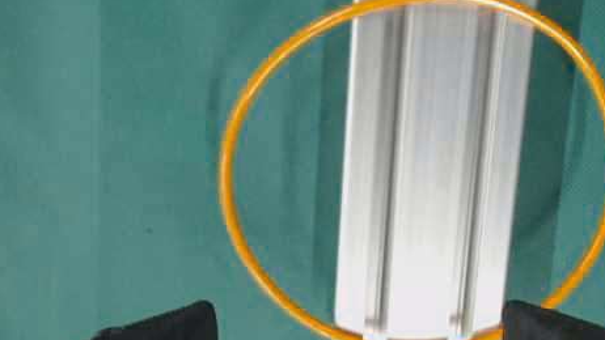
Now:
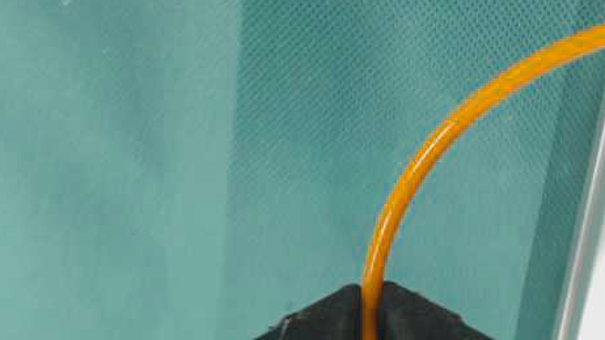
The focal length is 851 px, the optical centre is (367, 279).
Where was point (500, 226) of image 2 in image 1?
[295, 158]
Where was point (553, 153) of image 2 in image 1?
[323, 103]
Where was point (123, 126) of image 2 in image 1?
[21, 106]
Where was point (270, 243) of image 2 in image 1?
[135, 184]
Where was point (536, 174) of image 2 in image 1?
[314, 119]
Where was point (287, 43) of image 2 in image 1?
[132, 40]
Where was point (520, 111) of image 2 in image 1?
[296, 76]
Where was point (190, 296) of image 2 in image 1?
[80, 229]
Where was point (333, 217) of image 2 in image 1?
[177, 161]
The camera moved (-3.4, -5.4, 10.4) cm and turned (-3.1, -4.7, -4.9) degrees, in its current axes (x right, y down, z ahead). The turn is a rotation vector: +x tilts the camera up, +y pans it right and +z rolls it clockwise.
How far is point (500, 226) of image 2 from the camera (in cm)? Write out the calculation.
Same point in image 1: (295, 158)
Lens distortion: small
Corrected for the turn = (295, 158) rotated by (3.1, 4.7, 4.9) degrees = (377, 108)
Disparity in x = 377 - 500 = -123 px
Pixels from centre = 377 - 367 = 10 px
Depth = (focal length × move right - pixels from centre × move ahead) / disparity = (851 × (-3.4) - 10 × 10.4) / (-123) = (-2893.4 - 104) / (-123) = -2997.4 / (-123) = 24.4 cm
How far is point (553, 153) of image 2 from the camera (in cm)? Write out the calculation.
Same point in image 1: (323, 103)
Lens distortion: small
Corrected for the turn = (323, 103) rotated by (3.1, 4.7, 4.9) degrees = (410, 54)
Disparity in x = 410 - 553 = -143 px
Pixels from centre = 410 - 367 = 43 px
Depth = (focal length × move right - pixels from centre × move ahead) / disparity = (851 × (-3.4) - 43 × 10.4) / (-143) = (-2893.4 - 447.2) / (-143) = -3340.6 / (-143) = 23.4 cm
